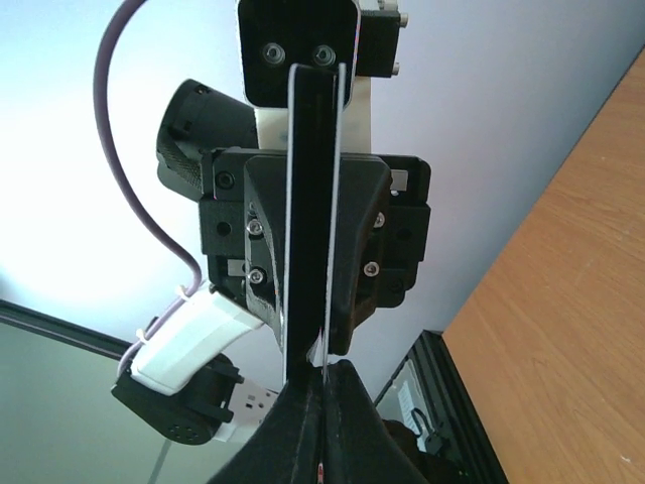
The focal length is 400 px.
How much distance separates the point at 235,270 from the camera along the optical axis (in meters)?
0.190

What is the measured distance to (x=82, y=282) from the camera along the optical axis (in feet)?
2.466

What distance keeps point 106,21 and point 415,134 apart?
1.632ft

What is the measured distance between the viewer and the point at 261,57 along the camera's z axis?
0.463ft

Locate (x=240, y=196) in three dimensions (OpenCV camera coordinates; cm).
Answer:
(-3.4, -1.8, 16.5)

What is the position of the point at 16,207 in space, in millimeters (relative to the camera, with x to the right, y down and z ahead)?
(-536, -58, 685)

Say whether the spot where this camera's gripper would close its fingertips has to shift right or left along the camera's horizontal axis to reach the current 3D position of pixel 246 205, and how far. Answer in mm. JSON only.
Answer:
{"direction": "left", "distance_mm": 30}

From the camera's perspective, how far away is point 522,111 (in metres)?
0.631

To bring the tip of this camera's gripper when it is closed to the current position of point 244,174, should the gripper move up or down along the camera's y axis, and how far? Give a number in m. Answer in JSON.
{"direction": "up", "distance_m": 0.057}

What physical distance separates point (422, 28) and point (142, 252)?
1.990 feet

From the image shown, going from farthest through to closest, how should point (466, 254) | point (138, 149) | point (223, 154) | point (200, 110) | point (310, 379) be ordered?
point (466, 254)
point (138, 149)
point (200, 110)
point (223, 154)
point (310, 379)

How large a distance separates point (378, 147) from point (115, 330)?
0.634m

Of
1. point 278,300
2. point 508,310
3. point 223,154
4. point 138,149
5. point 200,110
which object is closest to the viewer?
point 278,300

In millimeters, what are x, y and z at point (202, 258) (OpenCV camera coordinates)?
(-222, 34, 730)

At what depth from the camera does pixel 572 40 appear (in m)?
0.589

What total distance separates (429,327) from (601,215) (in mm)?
402

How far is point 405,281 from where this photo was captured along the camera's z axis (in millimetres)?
182

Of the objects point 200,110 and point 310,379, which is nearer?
point 310,379

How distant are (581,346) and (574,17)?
0.476 m

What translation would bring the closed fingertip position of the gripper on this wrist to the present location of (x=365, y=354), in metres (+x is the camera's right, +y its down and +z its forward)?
(0.090, 0.210, 0.741)

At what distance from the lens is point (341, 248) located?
0.112m

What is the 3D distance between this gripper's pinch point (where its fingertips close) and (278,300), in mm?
25

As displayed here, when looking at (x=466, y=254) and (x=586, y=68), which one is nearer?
(x=586, y=68)

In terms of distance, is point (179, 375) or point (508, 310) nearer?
point (179, 375)

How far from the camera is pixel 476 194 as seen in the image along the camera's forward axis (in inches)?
27.09

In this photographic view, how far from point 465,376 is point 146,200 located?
0.601 m

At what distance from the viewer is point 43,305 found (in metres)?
0.772
